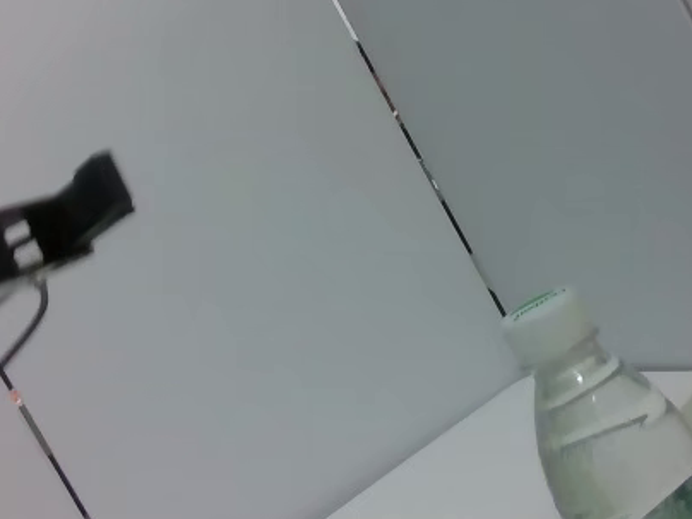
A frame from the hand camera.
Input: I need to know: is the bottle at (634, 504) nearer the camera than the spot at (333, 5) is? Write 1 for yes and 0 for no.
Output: 1
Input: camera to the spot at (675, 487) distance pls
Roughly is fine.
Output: roughly 37 centimetres
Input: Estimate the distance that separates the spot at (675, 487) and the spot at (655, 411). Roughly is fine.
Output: roughly 3 centimetres
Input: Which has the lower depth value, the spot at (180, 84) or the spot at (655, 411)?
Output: the spot at (655, 411)
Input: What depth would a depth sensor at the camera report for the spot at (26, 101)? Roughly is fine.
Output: roughly 86 centimetres
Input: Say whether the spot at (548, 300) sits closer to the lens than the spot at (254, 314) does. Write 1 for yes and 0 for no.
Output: 1
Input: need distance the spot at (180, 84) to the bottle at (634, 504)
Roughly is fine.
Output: roughly 63 centimetres
